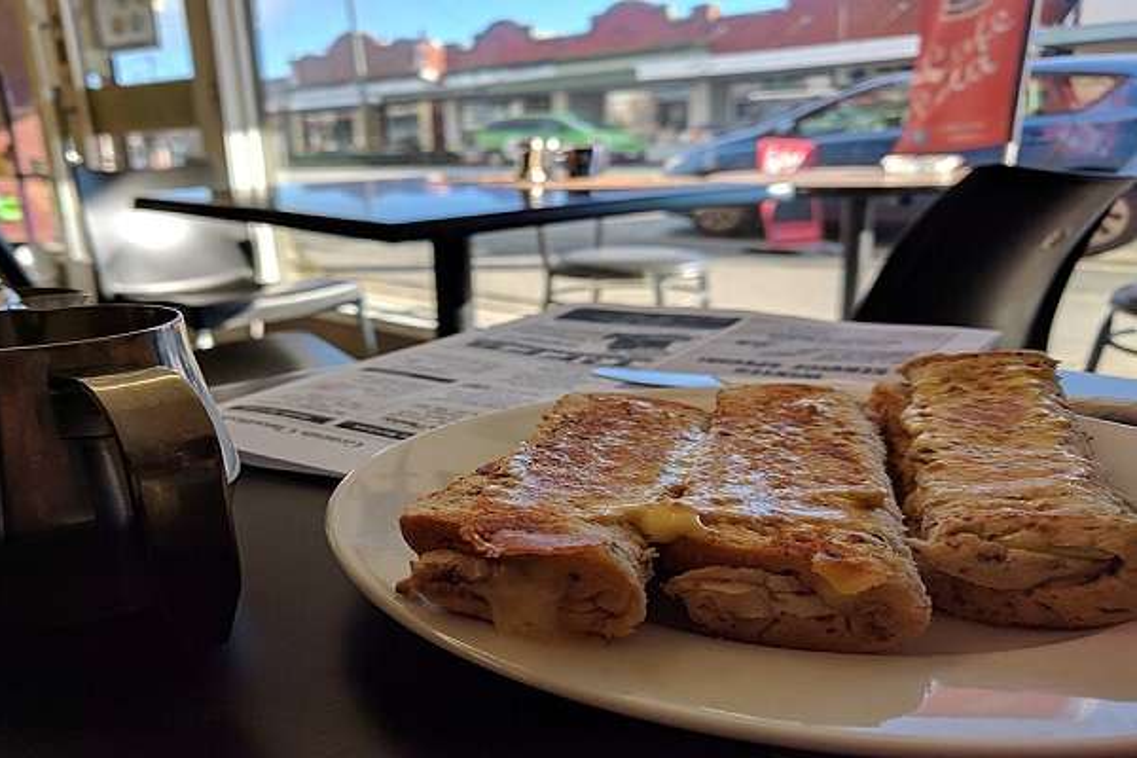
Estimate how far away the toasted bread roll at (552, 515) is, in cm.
33.2
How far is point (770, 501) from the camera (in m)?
0.326
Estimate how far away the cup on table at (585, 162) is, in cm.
219.5
